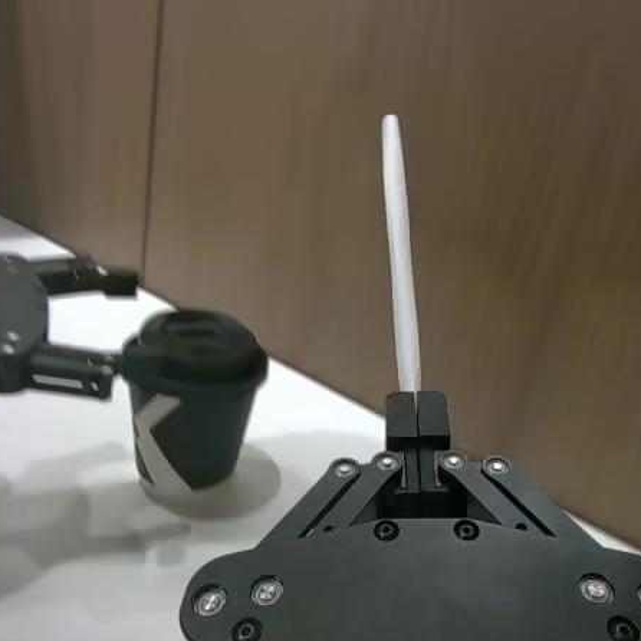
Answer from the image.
[request] Compute the real length of the cup near [190, 410]. (in mm) Tell me briefly.
[reply] Around 120 mm long.
[request] How much is the width of the cup near [190, 410], in mm? Tell me briefly.
[reply] Approximately 77 mm.
